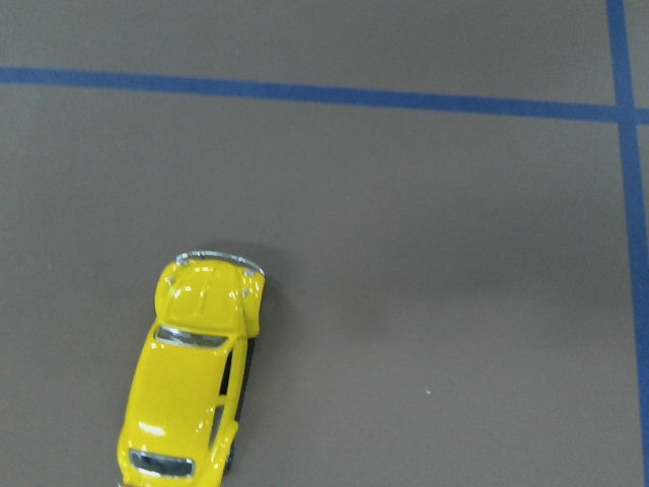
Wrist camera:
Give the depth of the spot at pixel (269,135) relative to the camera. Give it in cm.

25 centimetres

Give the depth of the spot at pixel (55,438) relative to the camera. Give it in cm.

21 centimetres

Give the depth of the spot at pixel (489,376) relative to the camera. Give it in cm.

23 centimetres

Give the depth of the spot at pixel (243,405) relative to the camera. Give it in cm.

22 centimetres

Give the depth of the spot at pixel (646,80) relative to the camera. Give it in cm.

26 centimetres

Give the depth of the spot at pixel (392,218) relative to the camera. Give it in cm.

24 centimetres

